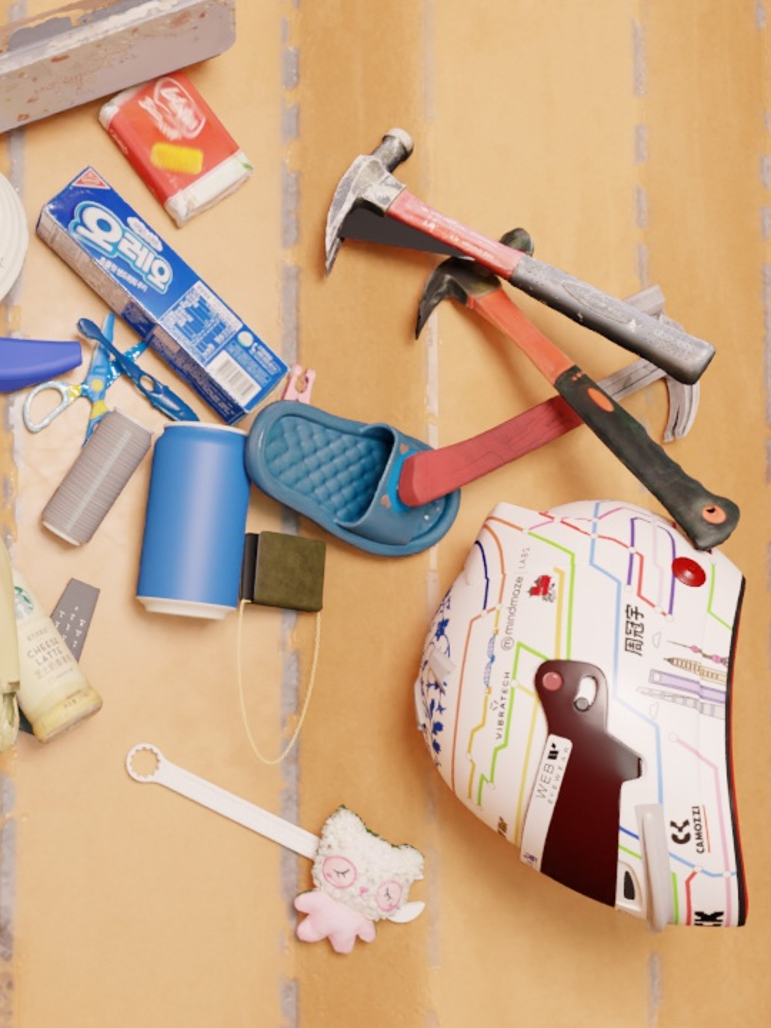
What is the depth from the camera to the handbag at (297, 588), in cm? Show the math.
Edge pixels: (281, 532), (272, 766)
Real span across the line of sight ≈ 18.5 cm
Span in pixels = √((281 − 272)² + (766 − 532)²) = 234 px
Focal length ≈ 1310 px
Distance from the camera = focal length × real span / span in pixels = 1310 × 18.5 / 234 = 103.6 cm
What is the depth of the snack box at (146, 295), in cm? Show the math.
Edge pixels: (57, 193), (263, 400)
Real span across the line of sight ≈ 23.0 cm
Span in pixels = √((263 − 57)² + (400 − 193)²) = 292 px
Distance from the camera = focal length × real span / span in pixels = 1310 × 23.0 / 292 = 103.2 cm
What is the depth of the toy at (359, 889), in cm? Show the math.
Edge pixels: (343, 806), (343, 954)
Real span across the line of sight ≈ 11.6 cm
Span in pixels = 954 − 806 = 148 px
Distance from the camera = focal length × real span / span in pixels = 1310 × 11.6 / 148 = 102.7 cm
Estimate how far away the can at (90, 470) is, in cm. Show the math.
Edge pixels: (134, 421), (57, 538)
Real span across the line of sight ≈ 10.9 cm
Span in pixels = √((134 − 57)² + (538 − 421)²) = 140 px
Distance from the camera = focal length × real span / span in pixels = 1310 × 10.9 / 140 = 102.0 cm
